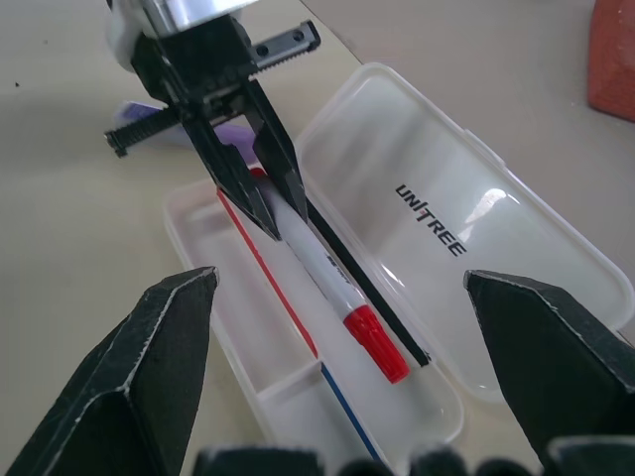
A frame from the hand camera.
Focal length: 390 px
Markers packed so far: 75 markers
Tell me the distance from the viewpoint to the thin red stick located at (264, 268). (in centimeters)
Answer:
23.6 cm
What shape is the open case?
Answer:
Rectangular with rounded corners
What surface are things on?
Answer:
They are on a pale, cream-coloured tabletop.
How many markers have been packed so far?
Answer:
So far, 75 markers have been packed.
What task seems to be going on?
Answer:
A robot gripper seems to be putting a marker into a case or taking it out.
